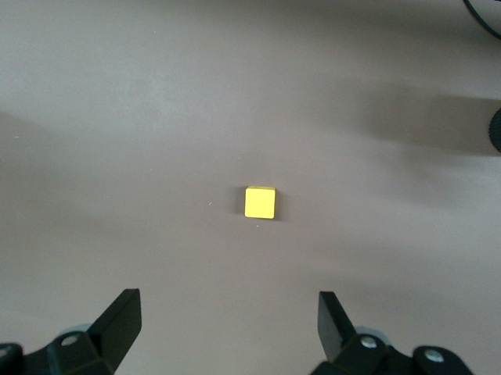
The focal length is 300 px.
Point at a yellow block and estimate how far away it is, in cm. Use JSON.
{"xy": [260, 197], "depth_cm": 52.1}
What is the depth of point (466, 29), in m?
0.51
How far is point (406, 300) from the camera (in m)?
0.56
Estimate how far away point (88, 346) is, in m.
0.11
